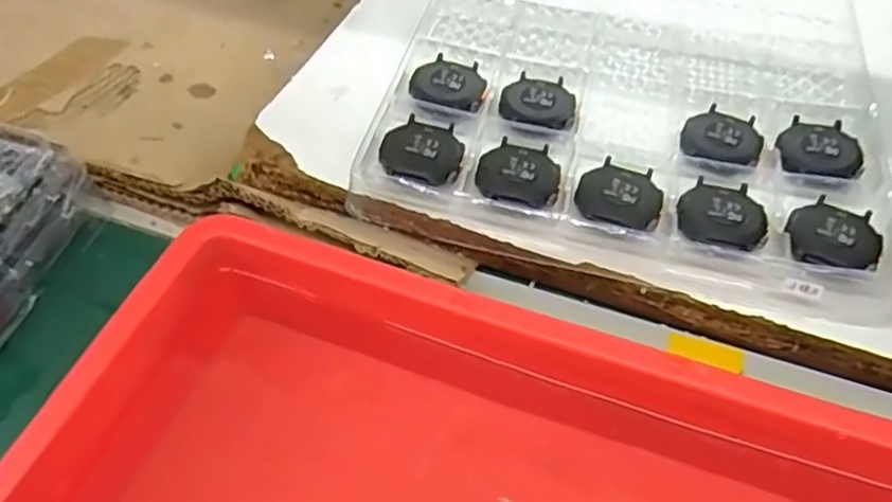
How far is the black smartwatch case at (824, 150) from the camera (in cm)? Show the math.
Opposite edges: (774, 145), (863, 155)
Real size ≈ 5.5 cm
Size in pixels = √((863 - 774)² + (155 - 145)²) = 90 px
Focal length ≈ 710 px
Depth = focal length · real size / size in pixels = 710 · 5.5 / 90 = 43.4 cm
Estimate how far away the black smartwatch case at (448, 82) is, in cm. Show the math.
Opposite edges: (412, 74), (485, 92)
Real size ≈ 4.9 cm
Size in pixels = √((485 - 412)² + (92 - 74)²) = 75 px
Depth = focal length · real size / size in pixels = 710 · 4.9 / 75 = 46.4 cm
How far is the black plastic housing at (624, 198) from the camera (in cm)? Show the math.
Opposite edges: (578, 183), (662, 205)
Real size ≈ 5.0 cm
Size in pixels = √((662 - 578)² + (205 - 183)²) = 87 px
Depth = focal length · real size / size in pixels = 710 · 5.0 / 87 = 40.8 cm
